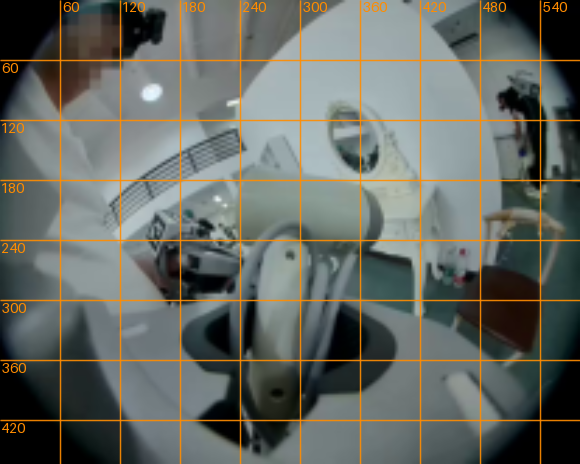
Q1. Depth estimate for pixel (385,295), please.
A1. Maybe 94.6 cm.

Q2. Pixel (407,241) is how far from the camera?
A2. 56.2 cm, roughly.

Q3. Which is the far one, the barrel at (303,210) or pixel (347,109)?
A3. pixel (347,109)

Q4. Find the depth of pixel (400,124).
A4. 57.1 cm from the camera.

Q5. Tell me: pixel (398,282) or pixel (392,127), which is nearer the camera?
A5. Pixel (392,127) sits closer.

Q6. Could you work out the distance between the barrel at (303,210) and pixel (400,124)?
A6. Straight line: 102.5 cm.

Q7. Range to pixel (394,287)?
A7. About 93.7 cm from the camera.

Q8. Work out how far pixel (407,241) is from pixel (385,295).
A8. Estimated: 65.7 cm.

